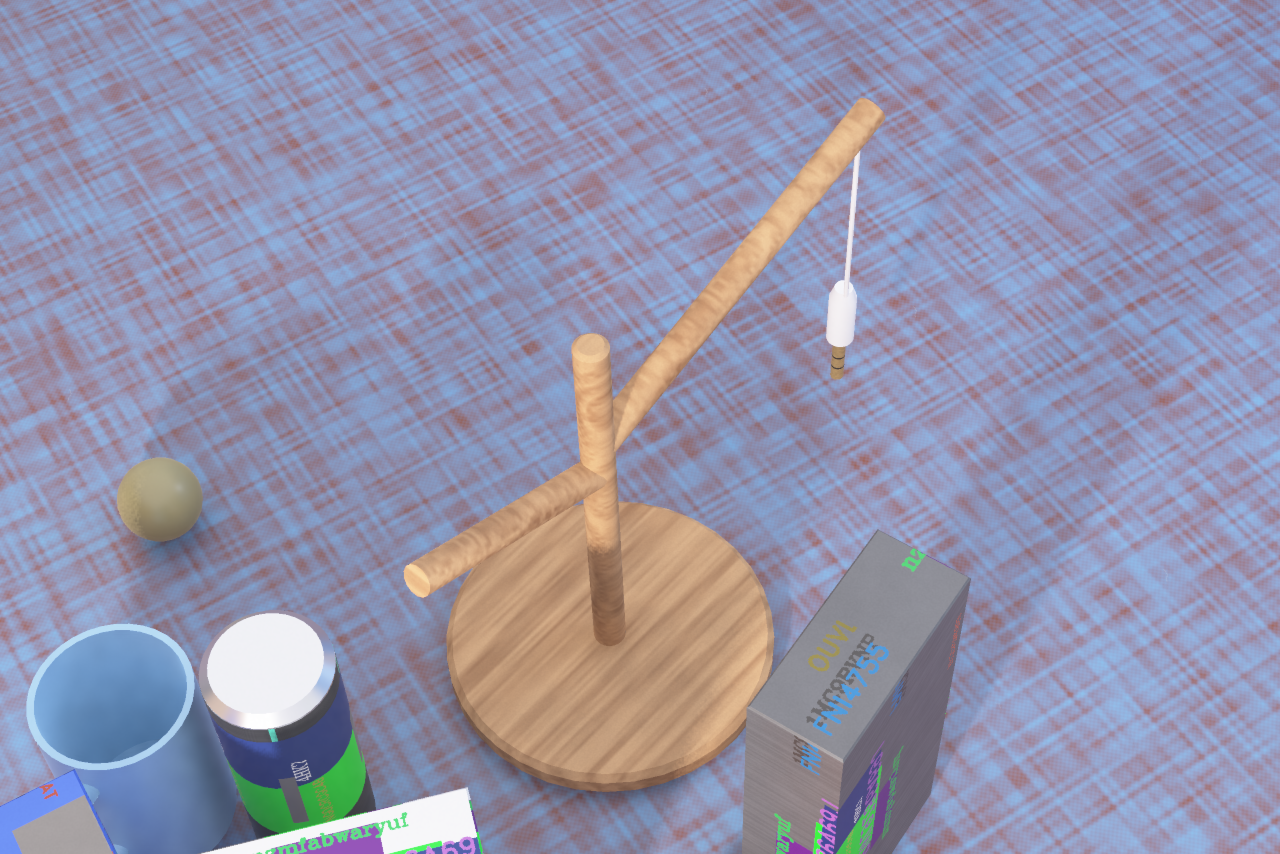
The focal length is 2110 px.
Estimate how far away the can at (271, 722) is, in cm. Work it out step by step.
Real span ≈ 5.1 cm
Opposite edges: (218, 737), (348, 702)
Apparent span = sqrt((348 - 218)^2 + (737 - 702)^2) = 135 px
Depth = focal length * real span / apparent span = 2110 * 5.1 / 135 = 79.7 cm
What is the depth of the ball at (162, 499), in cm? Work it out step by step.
Real span ≈ 3.9 cm
Opposite edges: (117, 499), (202, 499)
Apparent span = 202 - 117 = 85 px
Depth = focal length * real span / apparent span = 2110 * 3.9 / 85 = 96.8 cm
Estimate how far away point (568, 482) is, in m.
0.837
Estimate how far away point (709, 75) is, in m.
1.194
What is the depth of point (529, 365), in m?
1.071
